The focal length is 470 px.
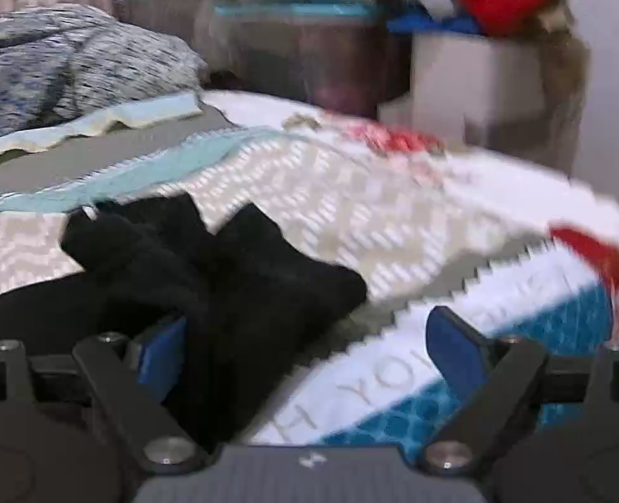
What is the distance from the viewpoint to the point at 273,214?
1.166 feet

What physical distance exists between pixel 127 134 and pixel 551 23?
592 millimetres

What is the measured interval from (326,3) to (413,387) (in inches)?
25.68

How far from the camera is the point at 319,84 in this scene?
0.73 metres

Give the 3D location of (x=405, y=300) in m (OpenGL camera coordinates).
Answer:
(0.051, -0.027, -0.249)

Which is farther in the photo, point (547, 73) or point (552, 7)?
point (547, 73)

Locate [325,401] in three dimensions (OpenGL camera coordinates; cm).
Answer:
(0.6, -6.3, -19.3)

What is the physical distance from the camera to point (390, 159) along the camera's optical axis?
43.6cm

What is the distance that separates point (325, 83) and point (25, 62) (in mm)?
510

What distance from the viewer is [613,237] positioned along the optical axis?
0.33 metres

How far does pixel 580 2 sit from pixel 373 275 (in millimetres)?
1594

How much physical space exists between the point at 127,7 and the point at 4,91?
0.75m

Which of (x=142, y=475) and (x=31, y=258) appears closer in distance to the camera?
(x=142, y=475)

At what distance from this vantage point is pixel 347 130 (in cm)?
54.5

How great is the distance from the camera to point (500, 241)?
288 millimetres

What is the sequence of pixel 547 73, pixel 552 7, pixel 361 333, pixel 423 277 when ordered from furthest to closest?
1. pixel 547 73
2. pixel 552 7
3. pixel 423 277
4. pixel 361 333

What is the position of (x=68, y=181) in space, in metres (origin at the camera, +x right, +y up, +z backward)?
(-0.262, 0.071, -0.465)

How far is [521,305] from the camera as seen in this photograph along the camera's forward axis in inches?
9.31

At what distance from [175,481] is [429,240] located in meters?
0.26

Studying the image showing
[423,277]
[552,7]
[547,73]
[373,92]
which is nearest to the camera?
[423,277]

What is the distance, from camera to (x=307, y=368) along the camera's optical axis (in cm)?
20.8

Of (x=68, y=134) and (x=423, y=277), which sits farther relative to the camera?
(x=68, y=134)

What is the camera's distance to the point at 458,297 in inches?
9.68
